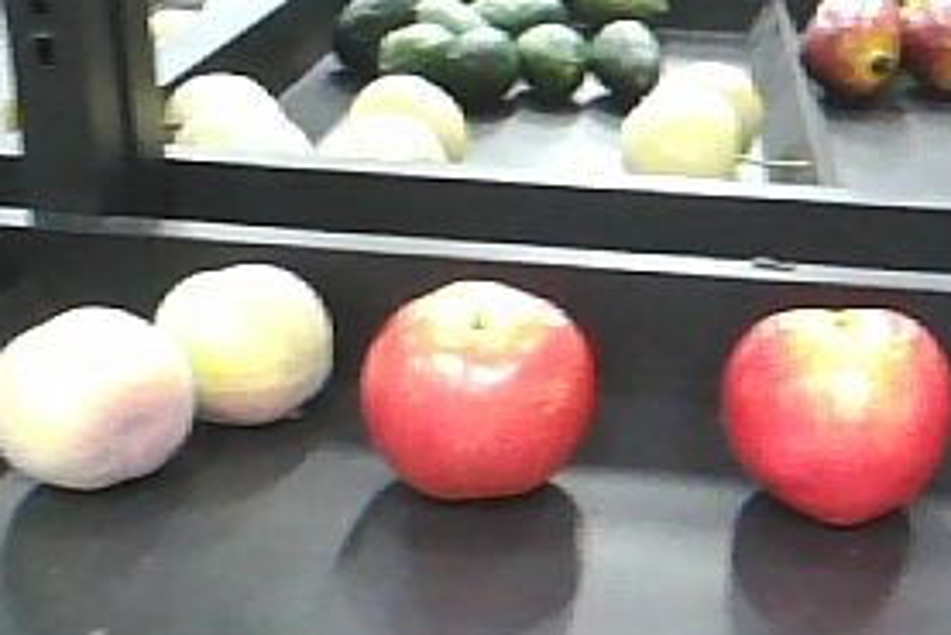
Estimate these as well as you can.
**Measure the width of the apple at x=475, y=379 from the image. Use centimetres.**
10 centimetres

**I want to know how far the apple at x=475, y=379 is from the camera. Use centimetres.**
70 centimetres

